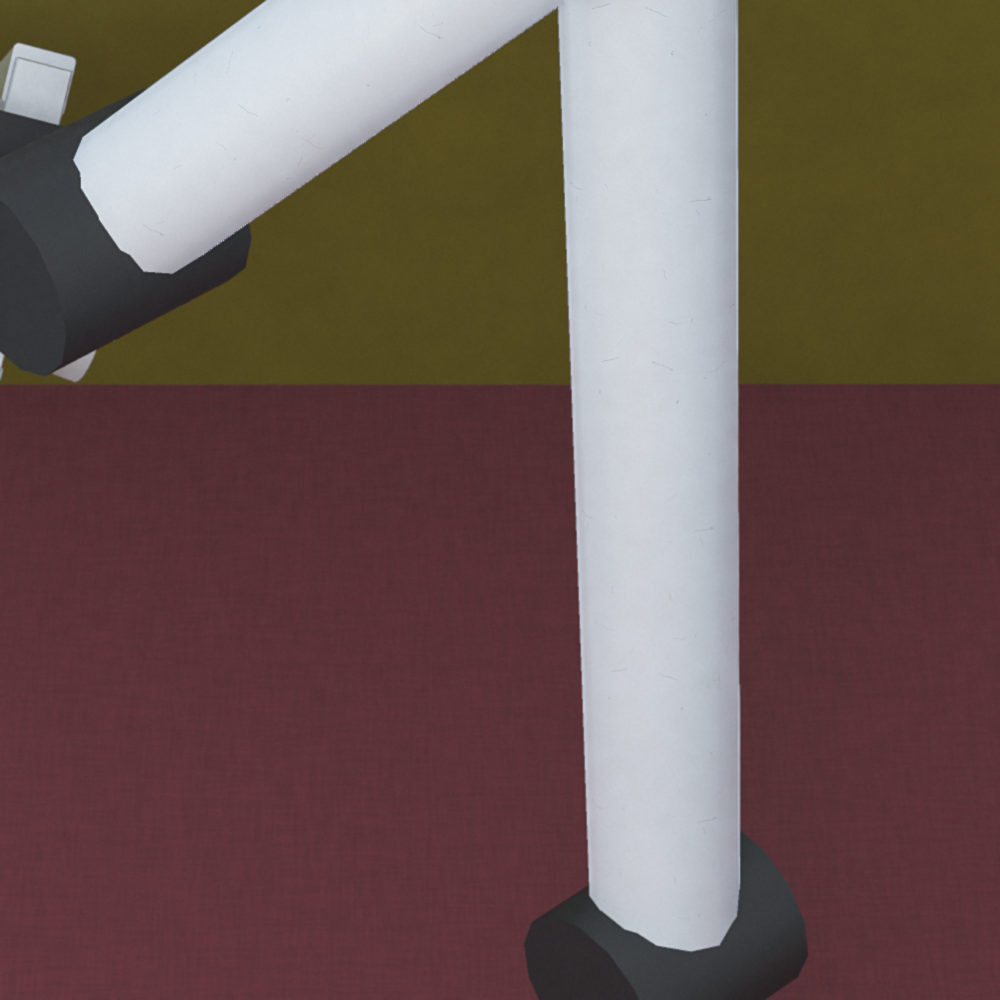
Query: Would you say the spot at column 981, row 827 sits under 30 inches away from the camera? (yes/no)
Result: No.
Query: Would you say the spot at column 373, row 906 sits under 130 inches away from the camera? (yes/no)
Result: Yes.
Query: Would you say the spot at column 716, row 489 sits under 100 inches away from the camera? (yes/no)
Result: Yes.
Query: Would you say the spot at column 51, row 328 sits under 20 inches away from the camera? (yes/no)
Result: No.
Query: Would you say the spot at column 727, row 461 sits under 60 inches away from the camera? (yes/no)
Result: Yes.
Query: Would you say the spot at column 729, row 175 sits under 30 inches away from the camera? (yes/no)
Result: No.
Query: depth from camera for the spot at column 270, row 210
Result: 64.2 inches.
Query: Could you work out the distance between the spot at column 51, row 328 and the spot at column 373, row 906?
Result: 15.8 inches.
